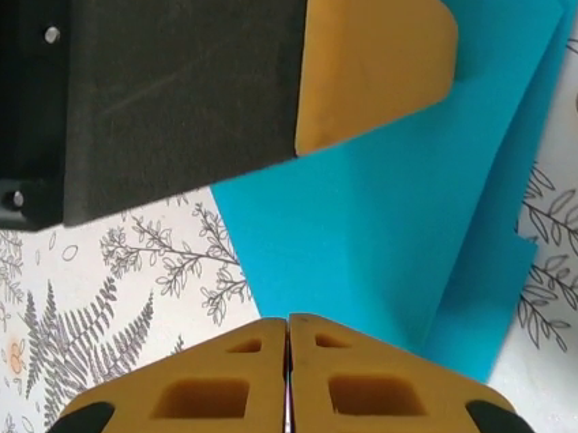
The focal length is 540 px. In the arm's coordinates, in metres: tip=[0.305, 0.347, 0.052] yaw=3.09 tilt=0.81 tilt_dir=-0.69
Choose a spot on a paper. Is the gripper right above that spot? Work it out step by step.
Paper: at (432, 188)
Going straight down, the gripper lands at: (391, 296)
Gap right in the picture ≈ 0.011 m
Gap up in the picture ≈ 0.026 m
Picture right, in the arm's axes = (cos(yaw), sin(yaw)) = (cos(3.09), sin(3.09)) = (-0.999, 0.052)
Picture up, in the arm's axes = (-sin(yaw), cos(yaw)) = (-0.052, -0.999)
Move = gap right × picture right + gap up × picture up = 0.011 × (-0.999, 0.052) + 0.026 × (-0.052, -0.999) = (-0.012, -0.025) m
New position = tip + move = (0.305, 0.347) + (-0.012, -0.025) = (0.293, 0.322) m
Distance to move = √((-0.012)² + (-0.025)²) = 0.028 m
Lined up (within 0.02 m)? 0.028 ≥ 0.02, so no
